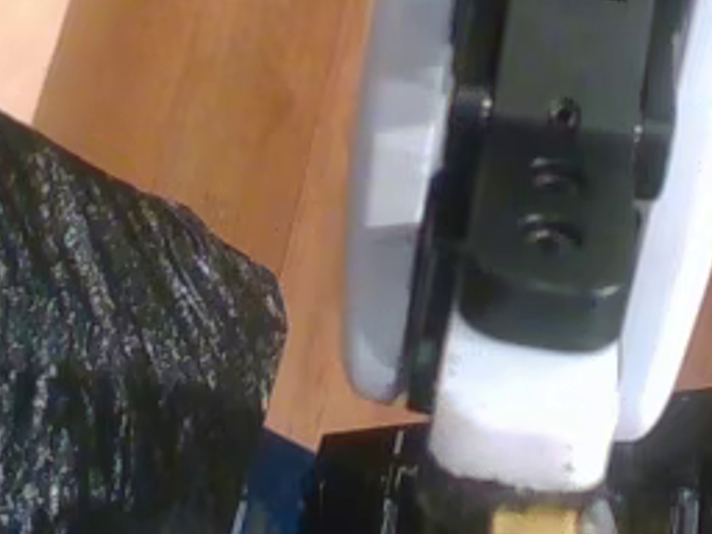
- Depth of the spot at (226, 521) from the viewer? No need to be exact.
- The spot at (226, 521) sits about 61 centimetres away.
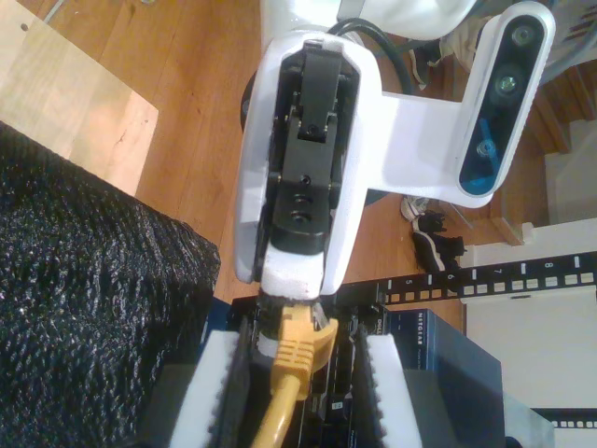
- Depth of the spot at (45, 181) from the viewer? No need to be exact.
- The spot at (45, 181) sits about 47 centimetres away.
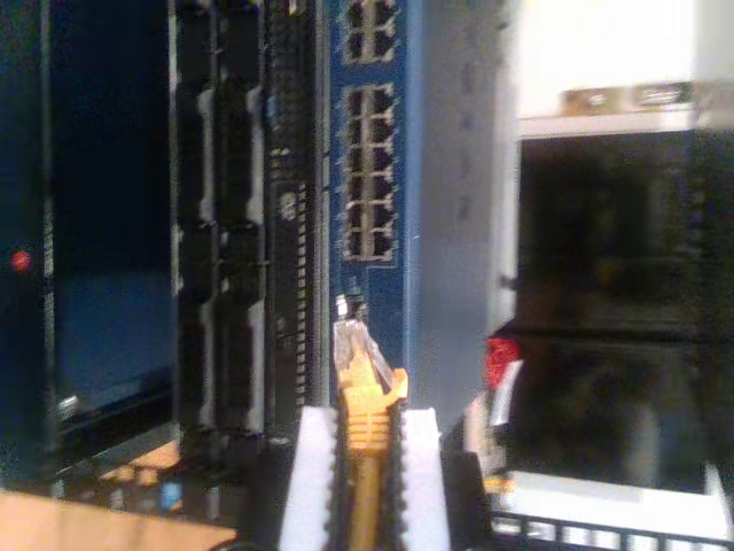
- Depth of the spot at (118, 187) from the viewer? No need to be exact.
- The spot at (118, 187) sits about 50 centimetres away.
